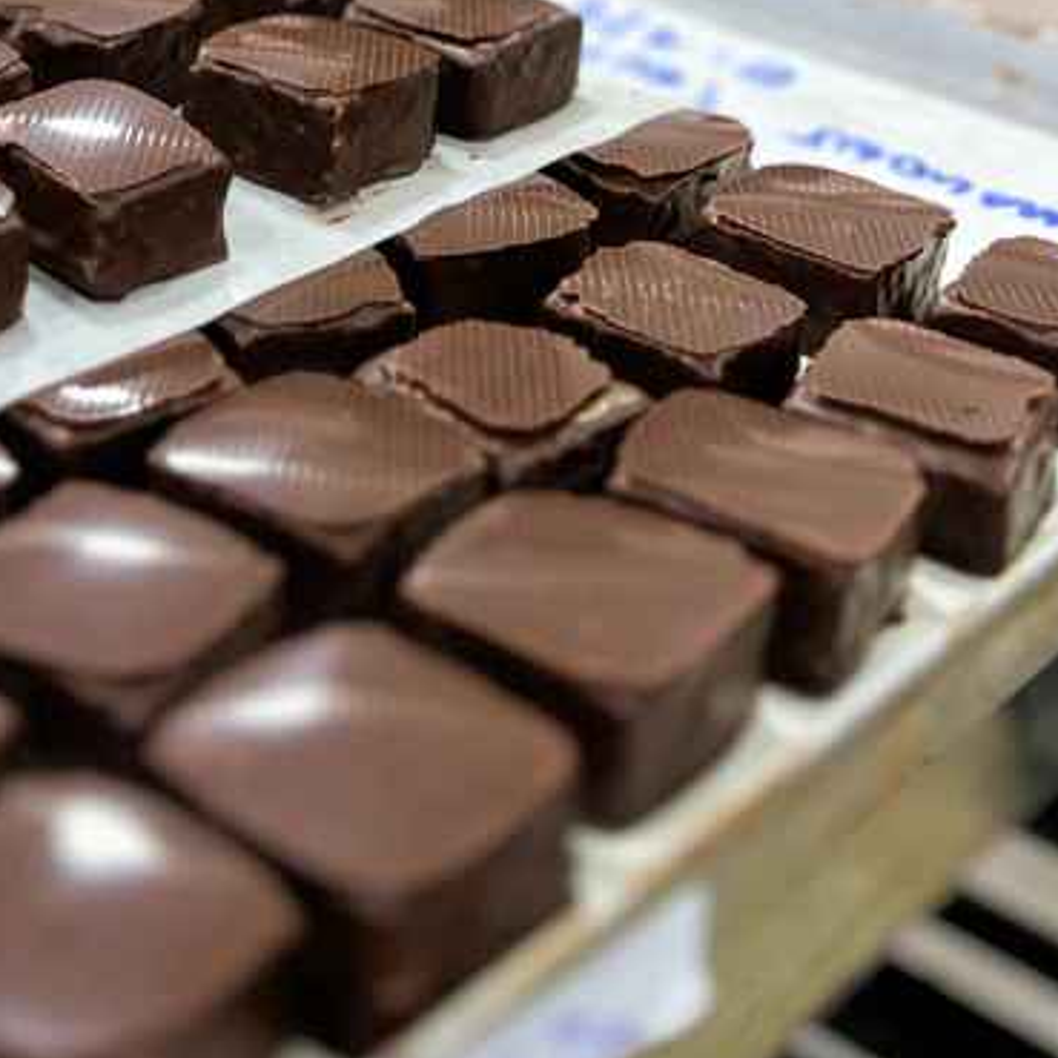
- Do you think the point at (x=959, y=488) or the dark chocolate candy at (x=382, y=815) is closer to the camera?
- The dark chocolate candy at (x=382, y=815).
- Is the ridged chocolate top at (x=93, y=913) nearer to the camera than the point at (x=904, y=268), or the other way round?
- The ridged chocolate top at (x=93, y=913).
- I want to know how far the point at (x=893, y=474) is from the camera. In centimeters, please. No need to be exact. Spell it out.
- Twenty-eight centimetres.
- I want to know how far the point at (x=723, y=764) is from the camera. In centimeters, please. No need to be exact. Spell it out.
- Twenty-seven centimetres.
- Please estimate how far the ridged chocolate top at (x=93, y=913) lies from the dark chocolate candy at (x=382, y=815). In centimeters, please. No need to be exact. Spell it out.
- Two centimetres.
